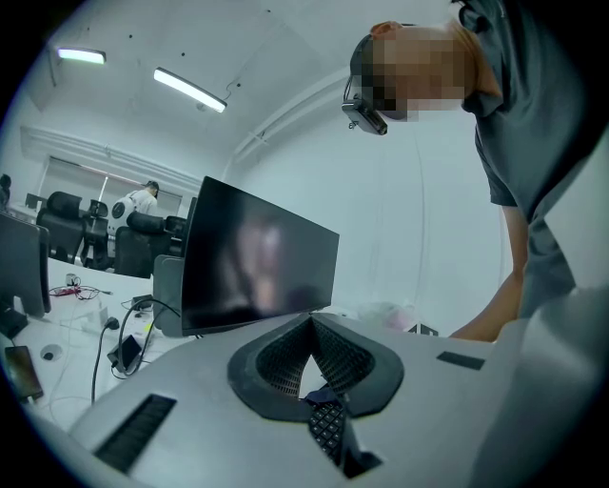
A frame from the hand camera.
Between point (x=272, y=150) and point (x=378, y=149), the one lying at greater depth is point (x=272, y=150).
Between point (x=389, y=274) and point (x=196, y=151), the one lying at greater depth is point (x=196, y=151).
Between point (x=260, y=150) and point (x=283, y=170), the one lying at greater depth is point (x=260, y=150).
The depth of point (x=290, y=213) is 46 cm.
distance from point (x=389, y=274) to point (x=283, y=170) is roughly 188 cm
